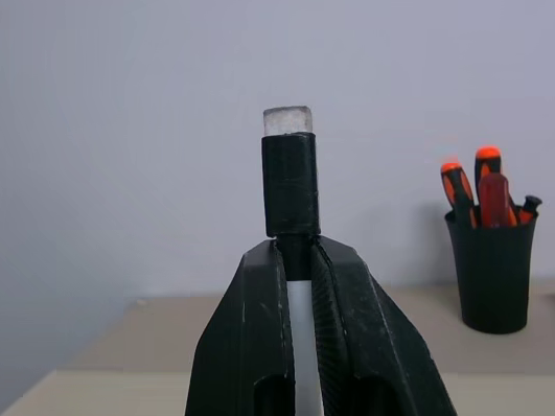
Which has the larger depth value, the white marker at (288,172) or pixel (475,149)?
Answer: Pixel (475,149)
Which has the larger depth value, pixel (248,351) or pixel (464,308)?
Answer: Pixel (464,308)
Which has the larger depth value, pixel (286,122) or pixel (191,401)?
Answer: Pixel (286,122)
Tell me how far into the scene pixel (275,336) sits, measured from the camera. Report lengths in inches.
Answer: 2.5 inches
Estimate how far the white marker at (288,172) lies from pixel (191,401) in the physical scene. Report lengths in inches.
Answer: 2.3 inches
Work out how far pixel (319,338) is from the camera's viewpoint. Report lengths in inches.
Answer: 3.0 inches
